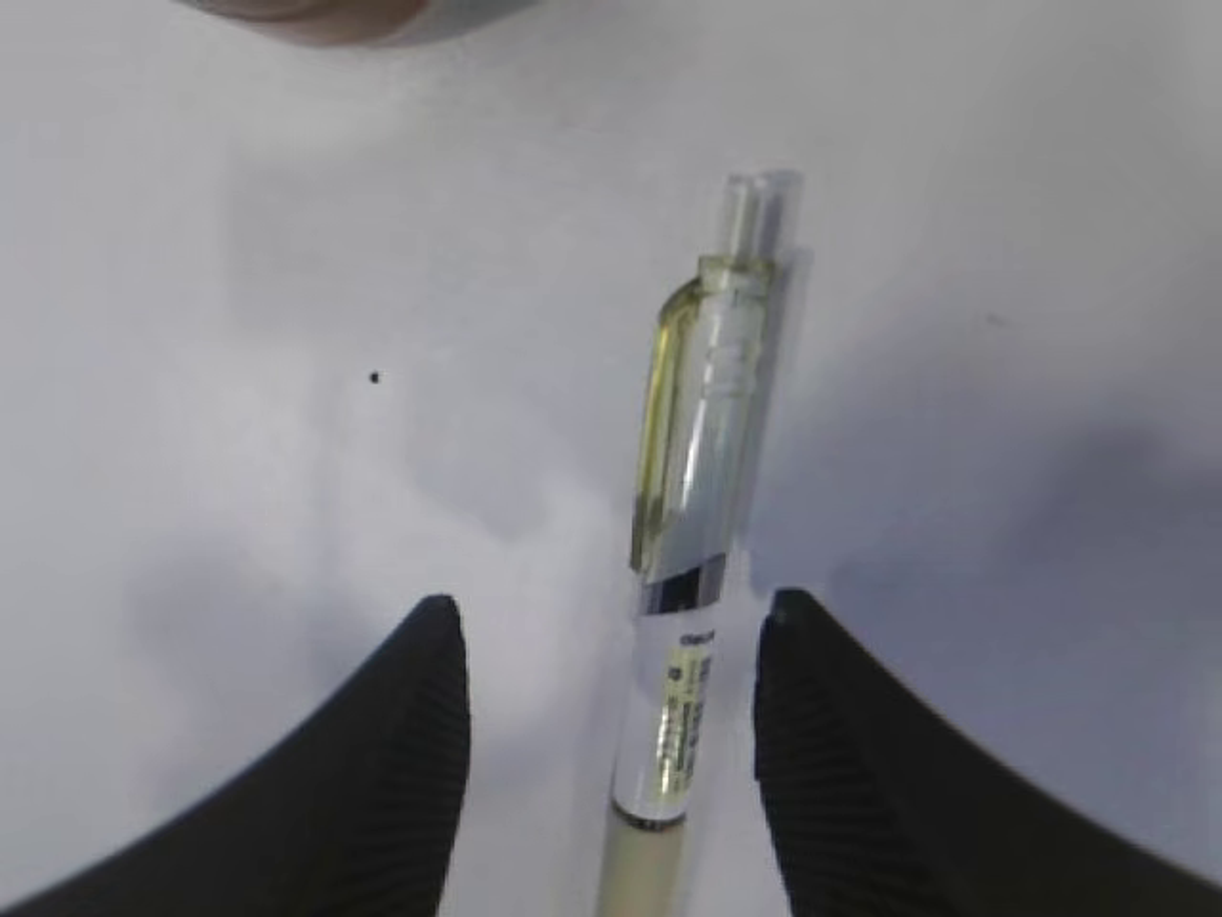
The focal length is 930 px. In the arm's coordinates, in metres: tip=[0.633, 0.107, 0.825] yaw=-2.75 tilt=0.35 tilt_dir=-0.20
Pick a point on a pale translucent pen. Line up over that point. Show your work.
Pale translucent pen: pixel (701, 400)
Spot straight below the gripper: (639, 564)
Gap right in the image ≈ 0.008 m
Gap up in the image ≈ 0.025 m
Image right, in the arm's axes = (cos(yaw), sin(yaw)) = (cos(-2.75), sin(-2.75)) = (-0.924, -0.382)
Image up, in the arm's axes = (-sin(yaw), cos(yaw)) = (0.382, -0.924)
Move = gap right × image right + gap up × image up = 0.008 × (-0.924, -0.382) + 0.025 × (0.382, -0.924) = (0.002, -0.026) m
New position = tip + move = (0.633, 0.107) + (0.002, -0.026) = (0.635, 0.081) m
Length of the move = √(0.002² + (-0.026)²) = 0.026 m
Lined up already (within 0.02 m)? 0.026 ≥ 0.02, so no
